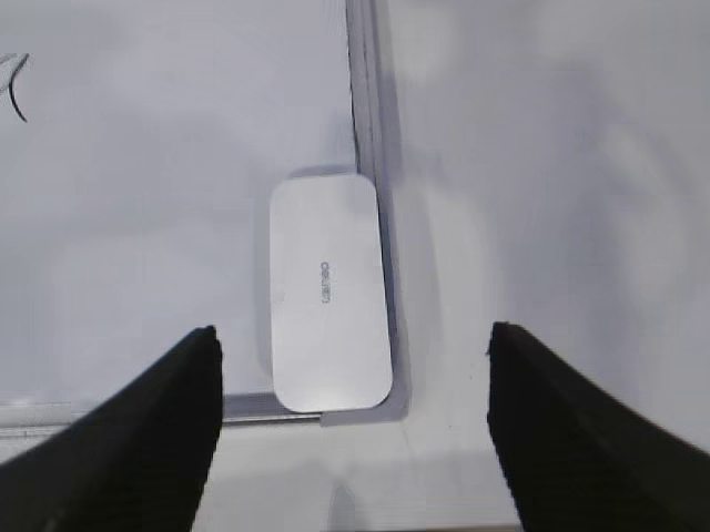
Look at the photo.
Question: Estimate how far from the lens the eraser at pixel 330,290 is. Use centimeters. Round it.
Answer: approximately 29 centimeters

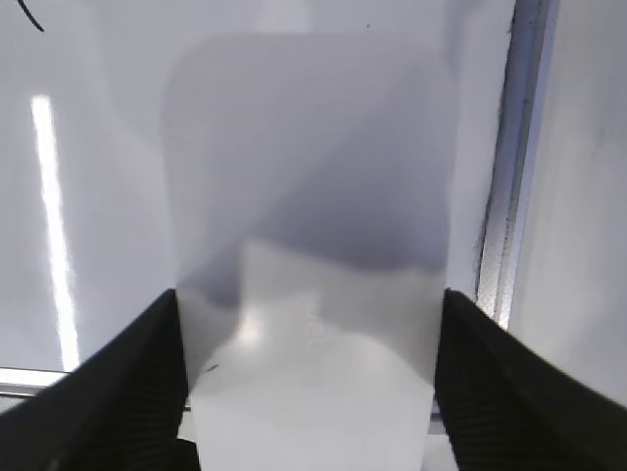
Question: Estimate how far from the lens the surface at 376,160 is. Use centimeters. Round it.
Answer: approximately 10 centimeters

